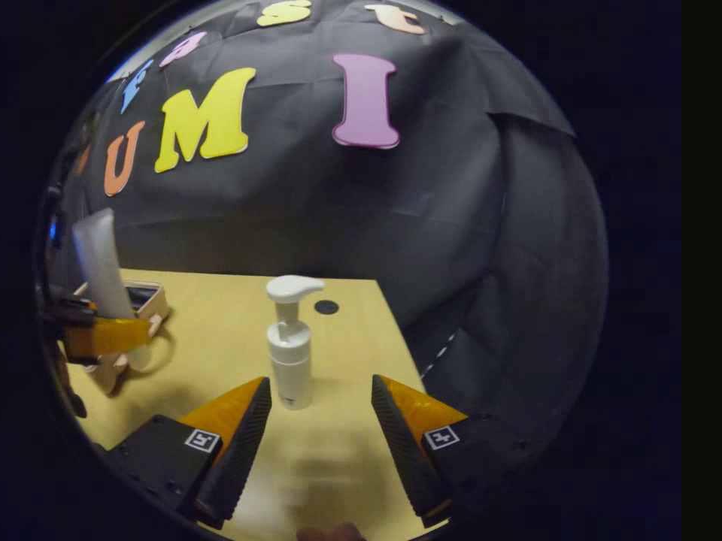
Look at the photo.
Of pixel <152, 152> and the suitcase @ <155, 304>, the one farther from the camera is pixel <152, 152>.
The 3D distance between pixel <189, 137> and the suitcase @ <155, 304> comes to 541 millimetres.
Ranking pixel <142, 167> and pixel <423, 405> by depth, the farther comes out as pixel <142, 167>.
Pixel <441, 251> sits 761 millimetres from the camera.
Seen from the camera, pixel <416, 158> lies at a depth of 613 millimetres.
